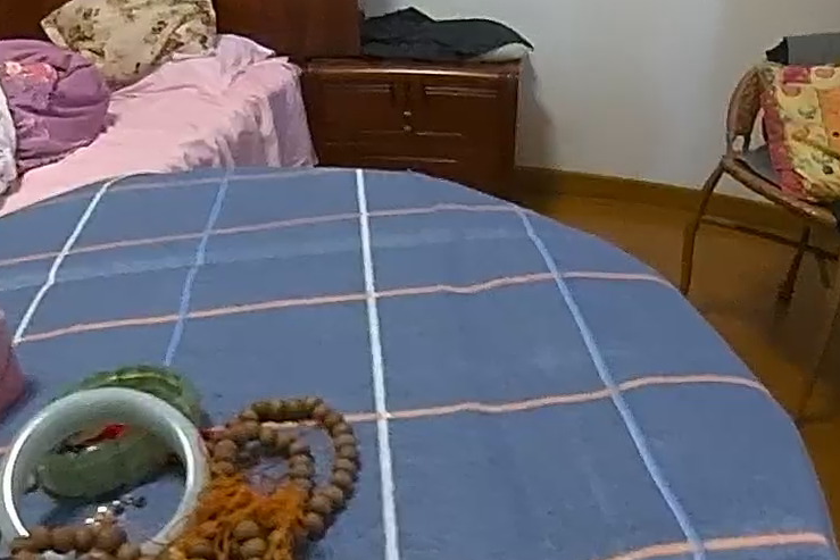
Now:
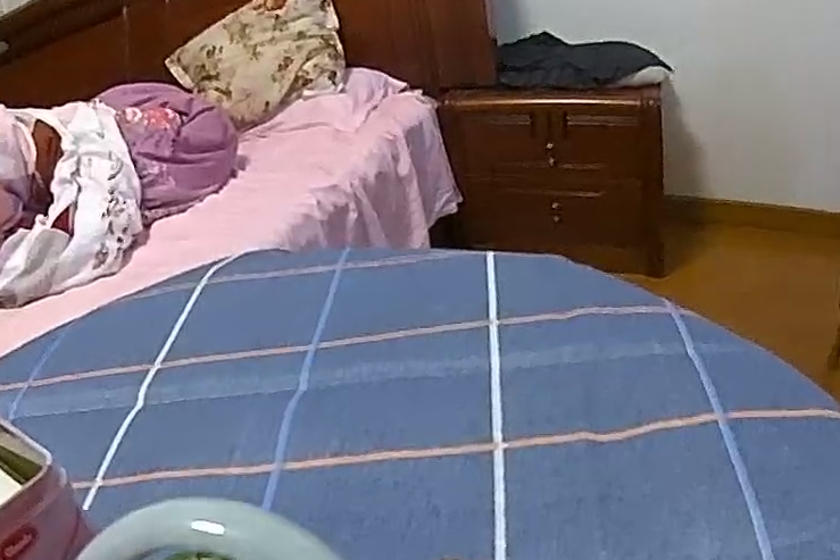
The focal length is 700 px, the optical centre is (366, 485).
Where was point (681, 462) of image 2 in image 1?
[525, 304]
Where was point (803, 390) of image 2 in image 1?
[628, 262]
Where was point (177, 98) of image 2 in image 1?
[55, 54]
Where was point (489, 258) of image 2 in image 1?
[358, 173]
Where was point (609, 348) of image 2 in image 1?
[463, 232]
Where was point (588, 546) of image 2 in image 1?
[451, 357]
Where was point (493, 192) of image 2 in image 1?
[349, 157]
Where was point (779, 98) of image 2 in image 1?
[635, 79]
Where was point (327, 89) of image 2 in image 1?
[198, 52]
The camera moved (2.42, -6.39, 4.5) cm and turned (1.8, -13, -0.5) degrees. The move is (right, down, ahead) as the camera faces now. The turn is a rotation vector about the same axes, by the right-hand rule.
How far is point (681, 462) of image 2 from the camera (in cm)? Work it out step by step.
In image 1: (525, 304)
Lens distortion: too large to triangulate
Depth by eye ≈ 24.0 cm
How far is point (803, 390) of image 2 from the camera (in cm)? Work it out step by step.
In image 1: (628, 262)
Lens distortion: too large to triangulate
Depth by eye ≈ 25.0 cm
